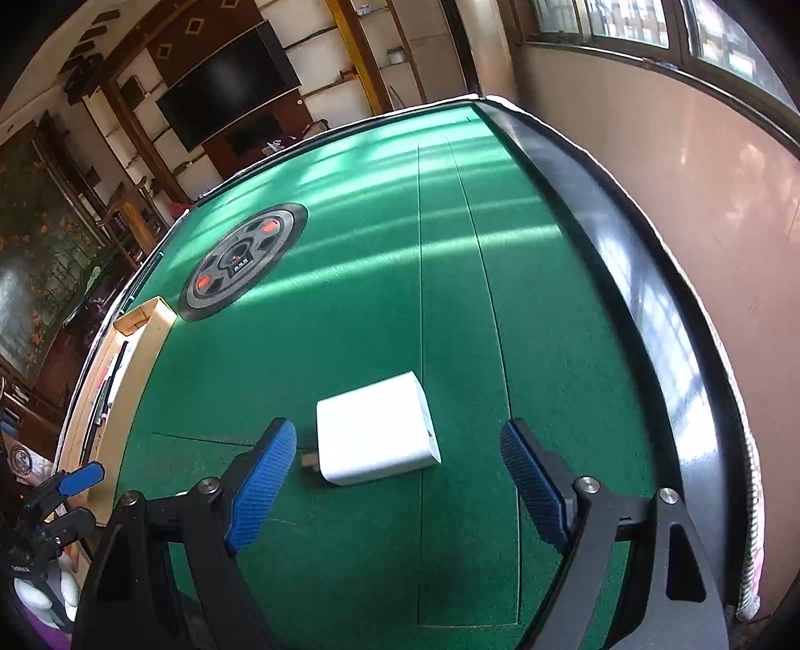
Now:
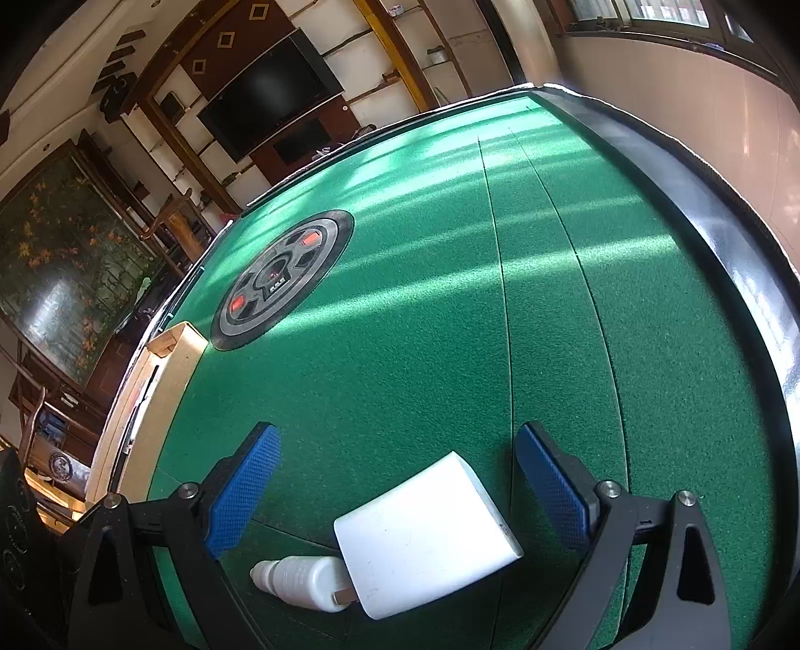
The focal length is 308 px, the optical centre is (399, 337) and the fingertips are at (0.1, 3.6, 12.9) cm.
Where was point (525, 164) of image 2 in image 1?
[452, 170]
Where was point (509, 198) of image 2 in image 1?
[434, 197]
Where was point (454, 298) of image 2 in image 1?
[385, 272]
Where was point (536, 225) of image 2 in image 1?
[452, 219]
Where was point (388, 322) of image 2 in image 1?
[334, 290]
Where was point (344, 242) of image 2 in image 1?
[299, 230]
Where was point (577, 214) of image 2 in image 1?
[486, 211]
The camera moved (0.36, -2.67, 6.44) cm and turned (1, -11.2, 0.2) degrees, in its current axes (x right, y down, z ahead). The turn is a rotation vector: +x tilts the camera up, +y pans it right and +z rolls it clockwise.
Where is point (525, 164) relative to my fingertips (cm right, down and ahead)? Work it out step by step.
Match in image 1: (452, 170)
Lens distortion: too large to triangulate
Depth ≈ 24.8 cm
Right of the camera ≈ 12.3 cm
Down from the camera ≈ -16.8 cm
Offset = (right, down, depth) − fingertips = (12.3, -16.8, 24.8) − (0.1, 3.6, 12.9) = (12.2, -20.4, 11.9) cm
Would closing now pinch that exact spot? no
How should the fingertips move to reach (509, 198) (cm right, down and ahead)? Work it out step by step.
Match in image 1: (434, 197)
Lens distortion: too large to triangulate
Depth ≈ 22.3 cm
Right of the camera ≈ 9.0 cm
Down from the camera ≈ -11.4 cm
Offset = (right, down, depth) − fingertips = (9.0, -11.4, 22.3) − (0.1, 3.6, 12.9) = (8.9, -15.0, 9.4) cm
Would closing now pinch that exact spot? no
